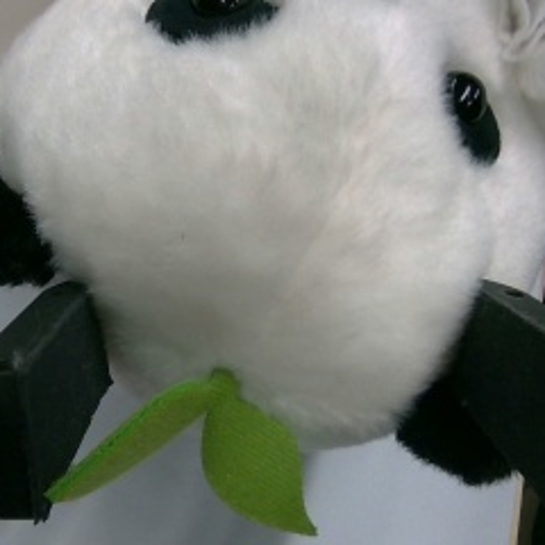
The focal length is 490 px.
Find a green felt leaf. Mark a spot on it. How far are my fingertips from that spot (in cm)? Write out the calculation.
Where the fingertips would meet: at (275, 305), depth ~ 11.4 cm
Green felt leaf: at (248, 448), depth ~ 8.2 cm
Forward = object depth - fingertip depth = 8.2 - 11.4 = -3.2 cm
Right of the fingertips ~ -0.7 cm
Down from the fingertips ~ 2.2 cm
Total distance = sqrt(forward**2 + right**2 + down**2) = sqrt((-3.2)**2 + (-0.7)**2 + 2.2**2) = 3.9 cm
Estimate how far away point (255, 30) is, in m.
0.070
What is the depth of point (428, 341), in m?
0.078
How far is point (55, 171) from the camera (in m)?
0.075
